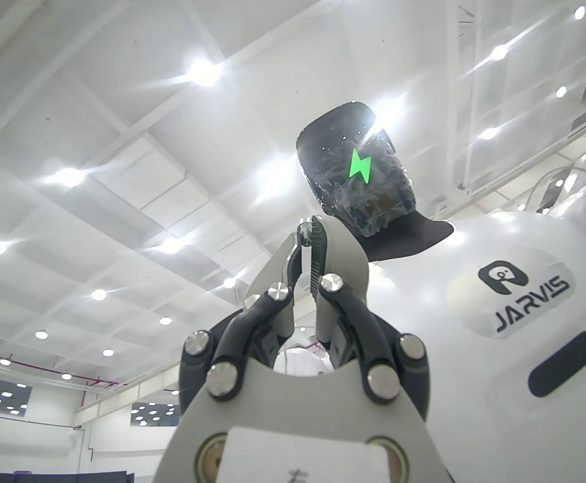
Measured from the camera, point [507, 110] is 3.45 m away.
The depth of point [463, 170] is 4.30 m.
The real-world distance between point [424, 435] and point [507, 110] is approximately 5.20 m.
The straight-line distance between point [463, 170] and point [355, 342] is 5.43 m.
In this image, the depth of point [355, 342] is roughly 0.07 m.
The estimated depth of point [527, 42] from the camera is 2.73 m.
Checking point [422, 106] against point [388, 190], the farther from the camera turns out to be point [422, 106].
